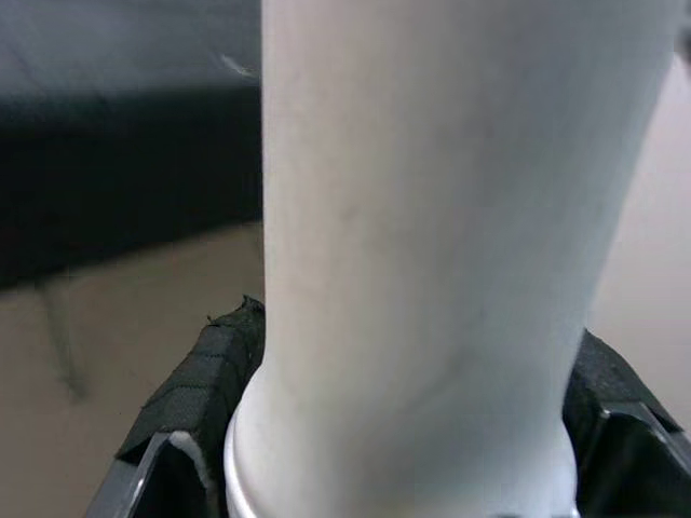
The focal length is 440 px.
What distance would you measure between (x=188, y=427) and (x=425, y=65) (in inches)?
2.16

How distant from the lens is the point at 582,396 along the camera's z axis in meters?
0.07

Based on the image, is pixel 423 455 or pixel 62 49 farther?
pixel 62 49

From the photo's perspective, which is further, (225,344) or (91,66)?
(91,66)

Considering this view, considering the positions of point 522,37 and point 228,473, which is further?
point 228,473

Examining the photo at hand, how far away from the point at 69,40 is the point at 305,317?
0.709 feet

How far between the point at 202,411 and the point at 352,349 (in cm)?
2.5

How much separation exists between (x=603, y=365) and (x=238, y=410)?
2.28 inches

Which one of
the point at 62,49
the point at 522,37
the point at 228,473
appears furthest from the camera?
the point at 62,49

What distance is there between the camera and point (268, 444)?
6.1 centimetres

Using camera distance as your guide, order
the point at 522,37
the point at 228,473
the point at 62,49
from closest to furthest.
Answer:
1. the point at 522,37
2. the point at 228,473
3. the point at 62,49

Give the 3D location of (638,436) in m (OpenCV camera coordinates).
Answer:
(0.040, 0.024, 0.060)

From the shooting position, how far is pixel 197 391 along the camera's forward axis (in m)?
0.07

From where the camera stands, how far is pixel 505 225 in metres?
0.05

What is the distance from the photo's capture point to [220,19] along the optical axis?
0.852 ft

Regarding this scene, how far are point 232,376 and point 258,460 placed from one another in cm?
1.6

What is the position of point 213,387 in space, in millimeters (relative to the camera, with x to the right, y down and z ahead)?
(-21, 20, 67)

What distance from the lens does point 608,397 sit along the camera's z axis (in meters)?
0.06

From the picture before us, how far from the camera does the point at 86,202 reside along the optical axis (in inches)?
8.05

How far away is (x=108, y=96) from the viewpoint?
20.6 cm

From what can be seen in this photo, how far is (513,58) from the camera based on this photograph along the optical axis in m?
0.04

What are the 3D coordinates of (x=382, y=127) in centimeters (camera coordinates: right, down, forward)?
(0.4, -1.4, 4.8)

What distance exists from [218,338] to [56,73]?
0.18m
